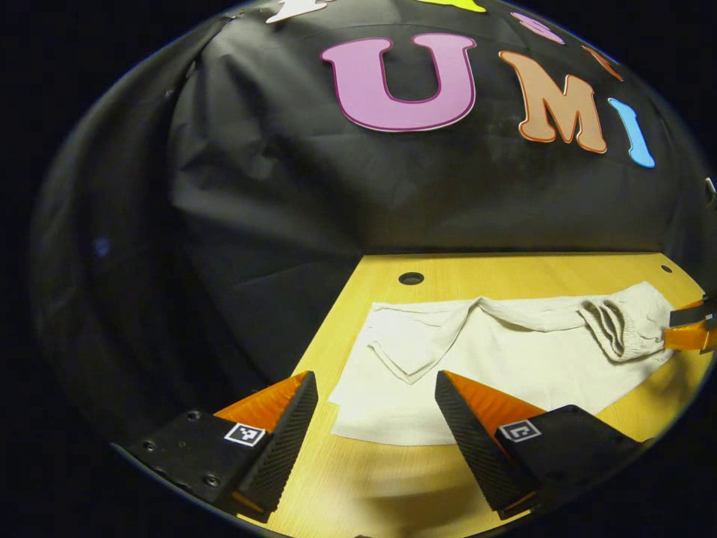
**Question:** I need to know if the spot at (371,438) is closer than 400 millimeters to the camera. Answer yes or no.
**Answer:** Yes.

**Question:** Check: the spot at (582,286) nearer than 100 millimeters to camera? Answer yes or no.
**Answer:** No.

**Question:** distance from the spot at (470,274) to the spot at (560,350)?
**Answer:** ~277 millimeters.

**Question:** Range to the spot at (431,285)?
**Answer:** ~448 millimeters.

